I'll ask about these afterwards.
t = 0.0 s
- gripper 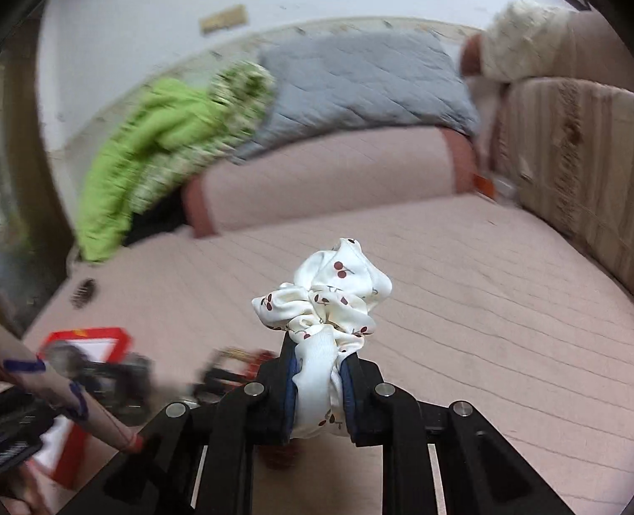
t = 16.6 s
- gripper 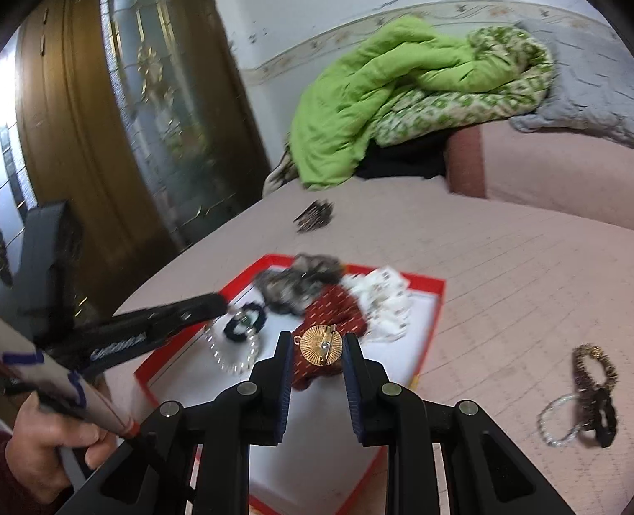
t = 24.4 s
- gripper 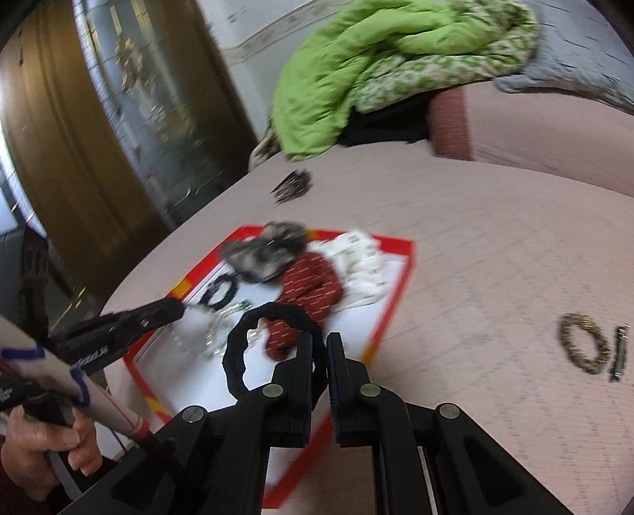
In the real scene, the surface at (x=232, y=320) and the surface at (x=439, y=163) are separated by 48.6 cm, point to point.
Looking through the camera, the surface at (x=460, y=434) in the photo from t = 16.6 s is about 5.4 cm away.
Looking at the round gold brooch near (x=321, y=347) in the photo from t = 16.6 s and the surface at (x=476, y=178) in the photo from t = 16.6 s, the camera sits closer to the round gold brooch near (x=321, y=347) in the photo from t = 16.6 s.
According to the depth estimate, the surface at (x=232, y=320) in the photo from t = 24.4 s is 25.8 cm from the camera.
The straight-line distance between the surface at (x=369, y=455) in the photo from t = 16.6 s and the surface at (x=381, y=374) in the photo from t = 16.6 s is 11.0 cm.
